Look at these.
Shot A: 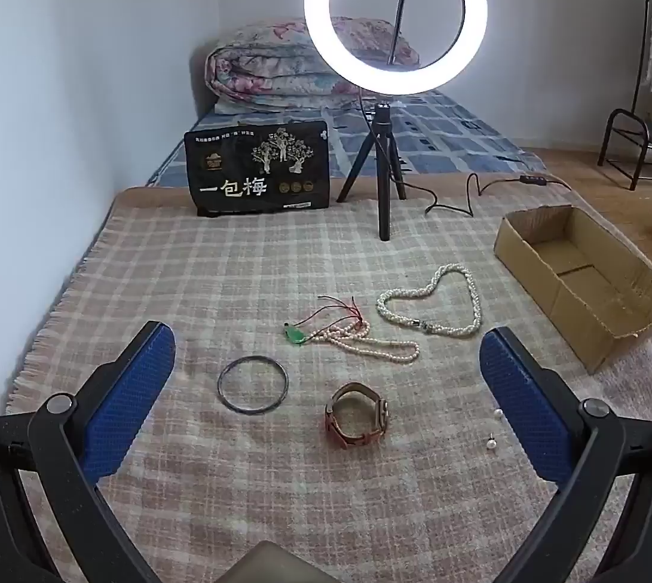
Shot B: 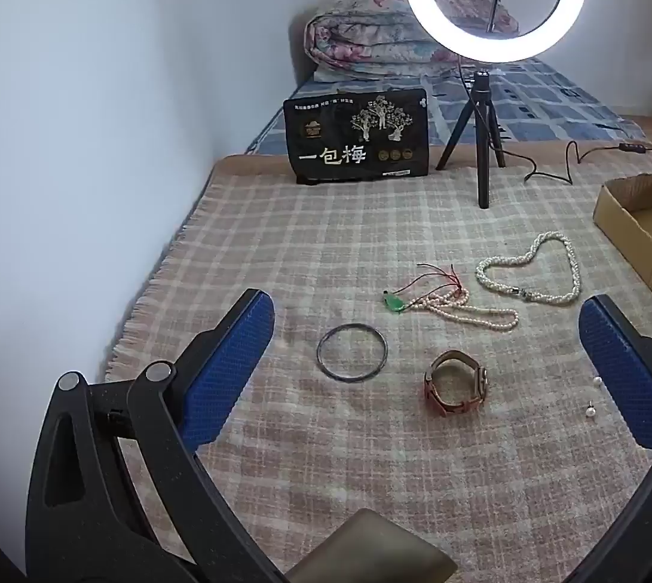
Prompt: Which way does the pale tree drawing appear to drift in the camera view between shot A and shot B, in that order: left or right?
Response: Right

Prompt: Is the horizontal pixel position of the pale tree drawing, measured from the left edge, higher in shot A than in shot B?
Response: No

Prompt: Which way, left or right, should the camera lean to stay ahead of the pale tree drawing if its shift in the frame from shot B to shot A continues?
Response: Left

